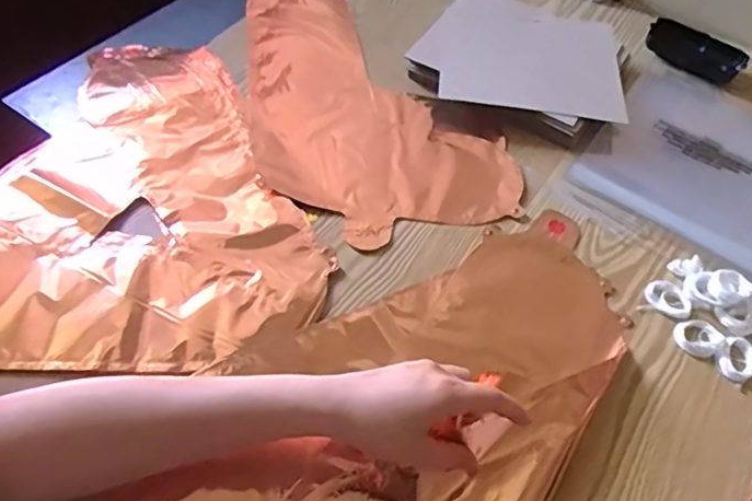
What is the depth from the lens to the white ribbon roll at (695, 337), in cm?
49.7
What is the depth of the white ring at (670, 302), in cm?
51.6
